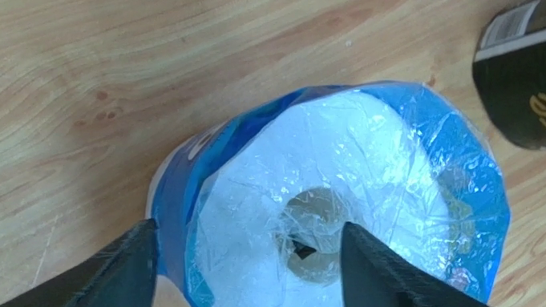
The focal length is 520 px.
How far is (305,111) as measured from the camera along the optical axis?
0.547 feet

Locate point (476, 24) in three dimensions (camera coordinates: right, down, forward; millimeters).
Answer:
(131, -83, 343)

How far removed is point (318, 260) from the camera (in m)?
0.173

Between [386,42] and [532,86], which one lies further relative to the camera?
[386,42]

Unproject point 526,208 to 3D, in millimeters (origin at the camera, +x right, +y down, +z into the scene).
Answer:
(168, 37, 350)

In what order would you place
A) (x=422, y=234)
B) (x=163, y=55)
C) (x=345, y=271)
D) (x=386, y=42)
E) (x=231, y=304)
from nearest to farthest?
(x=345, y=271)
(x=231, y=304)
(x=422, y=234)
(x=163, y=55)
(x=386, y=42)

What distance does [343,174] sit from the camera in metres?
0.173

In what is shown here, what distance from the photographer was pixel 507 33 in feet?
1.036

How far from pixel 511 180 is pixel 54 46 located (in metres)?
0.290

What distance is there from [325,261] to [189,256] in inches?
1.83

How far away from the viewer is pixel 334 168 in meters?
0.172

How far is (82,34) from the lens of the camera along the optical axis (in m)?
0.266

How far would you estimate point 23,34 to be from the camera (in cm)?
25.8

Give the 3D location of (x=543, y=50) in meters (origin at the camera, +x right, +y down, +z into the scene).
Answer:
(0.144, -0.055, 0.285)

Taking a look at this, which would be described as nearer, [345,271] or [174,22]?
[345,271]

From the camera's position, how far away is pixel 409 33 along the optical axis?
0.327 m

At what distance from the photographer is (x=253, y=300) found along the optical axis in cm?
16.3

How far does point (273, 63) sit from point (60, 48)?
0.115 m

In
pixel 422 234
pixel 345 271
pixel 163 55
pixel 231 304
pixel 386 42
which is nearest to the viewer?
pixel 345 271

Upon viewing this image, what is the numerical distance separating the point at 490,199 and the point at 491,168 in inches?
0.45

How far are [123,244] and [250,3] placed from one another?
206 mm

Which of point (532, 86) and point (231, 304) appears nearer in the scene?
point (231, 304)

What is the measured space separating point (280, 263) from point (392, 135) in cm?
5.7
